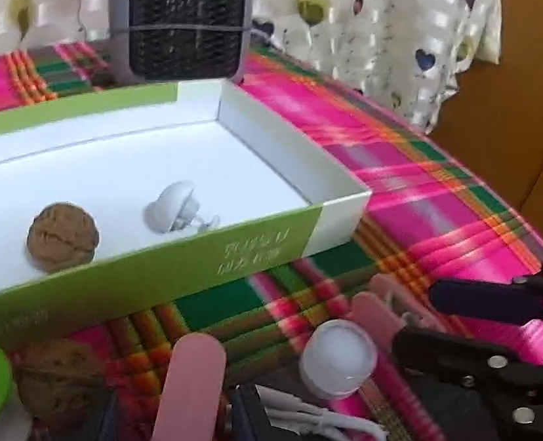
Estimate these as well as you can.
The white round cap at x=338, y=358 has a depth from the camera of 0.14 m.
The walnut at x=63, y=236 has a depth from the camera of 0.15 m.
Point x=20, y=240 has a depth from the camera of 0.17 m.
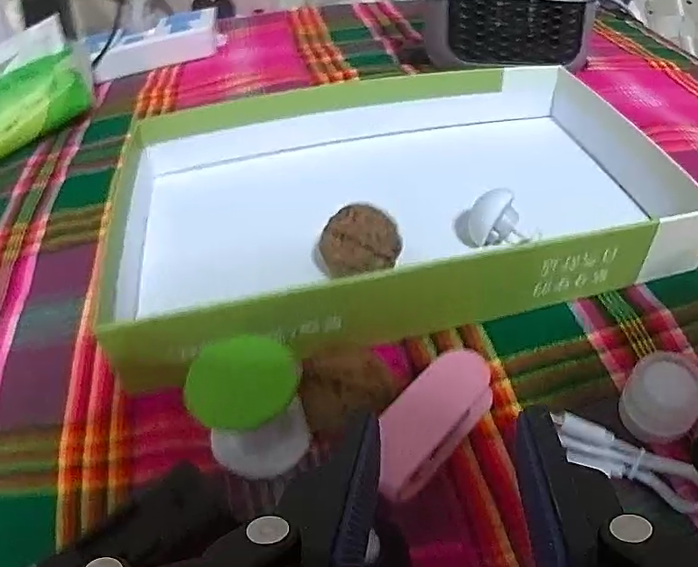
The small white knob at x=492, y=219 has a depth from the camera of 0.21 m.
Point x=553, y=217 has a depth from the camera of 0.24 m.
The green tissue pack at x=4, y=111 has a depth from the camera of 0.32 m.
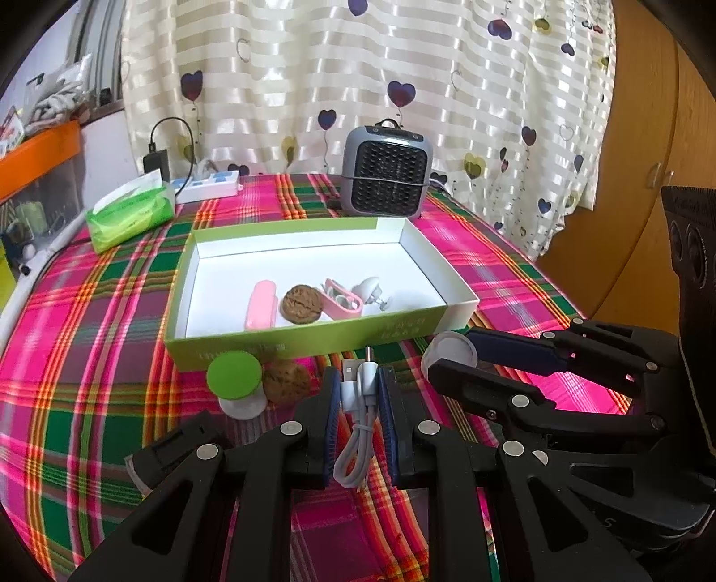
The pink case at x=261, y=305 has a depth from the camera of 0.19 m.
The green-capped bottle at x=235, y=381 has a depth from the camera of 0.14 m.
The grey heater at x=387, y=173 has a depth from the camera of 0.33 m.
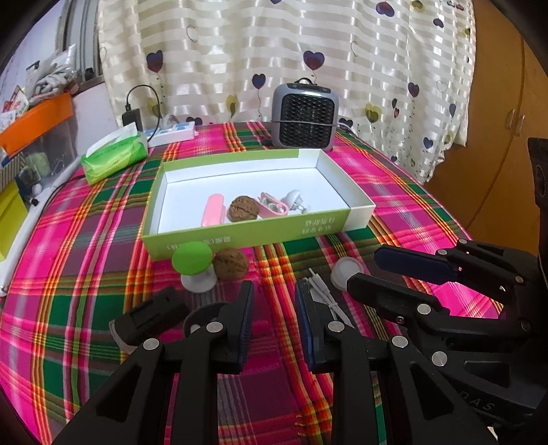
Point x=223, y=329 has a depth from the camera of 0.08 m.
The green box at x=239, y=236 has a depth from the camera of 0.19 m.
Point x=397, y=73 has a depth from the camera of 0.48 m.
